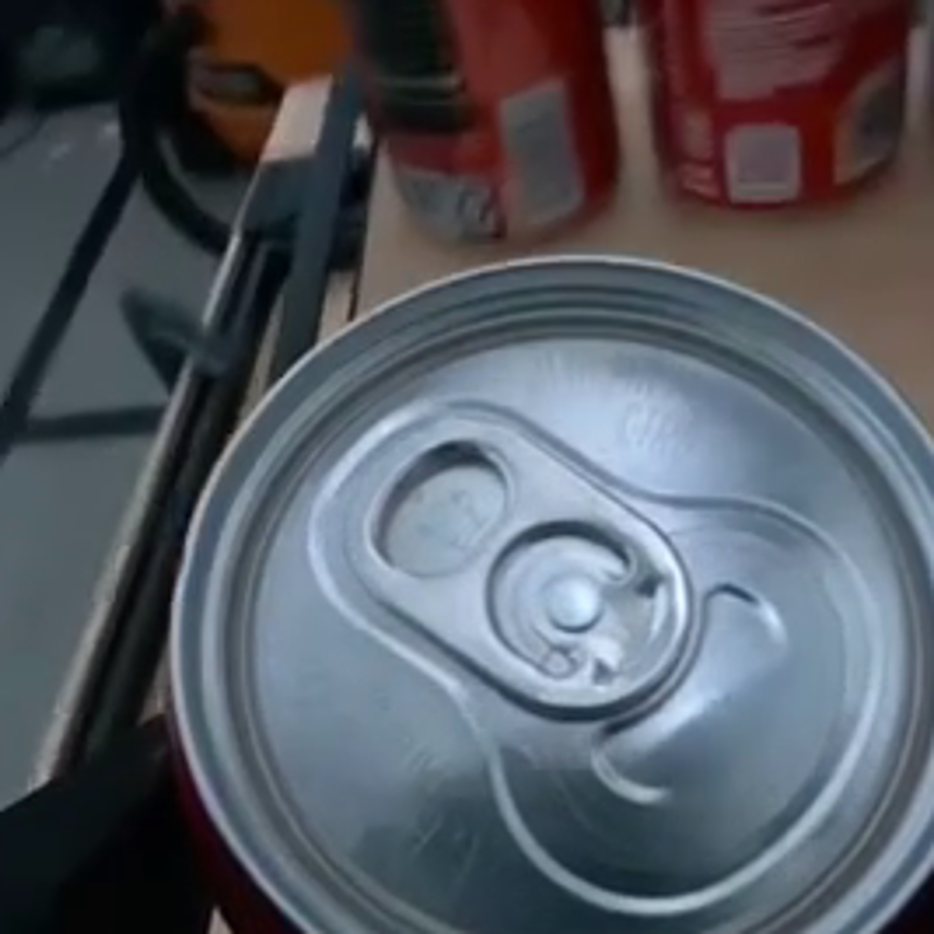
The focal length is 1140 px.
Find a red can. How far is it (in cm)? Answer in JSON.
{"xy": [470, 1], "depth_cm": 25.7}
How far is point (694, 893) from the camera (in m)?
0.076
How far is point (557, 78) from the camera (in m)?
0.276
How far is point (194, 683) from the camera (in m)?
0.082
